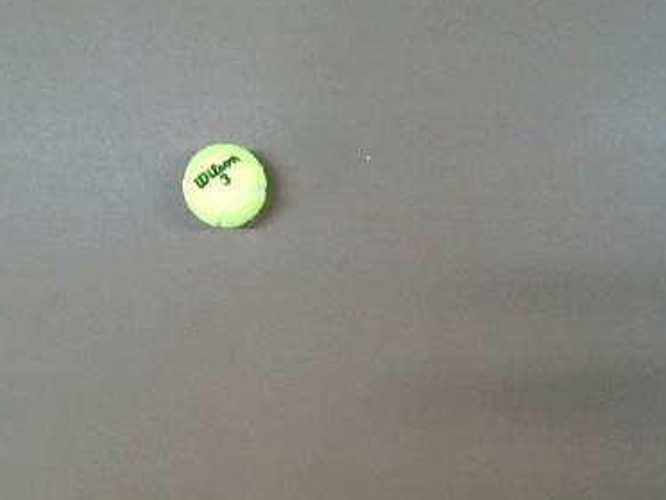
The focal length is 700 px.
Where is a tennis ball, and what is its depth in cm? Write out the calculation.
Pixel: (224, 185)
Opposite edges: (183, 185), (265, 185)
Size in pixels = 265 − 183 = 82 px
Actual size ≈ 6.7 cm
Depth = focal length × actual size ÷ size in pixels = 700 × 6.7 ÷ 82 = 57.2 cm
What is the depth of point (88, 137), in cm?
61.1
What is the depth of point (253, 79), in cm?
59.6
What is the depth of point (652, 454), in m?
0.638
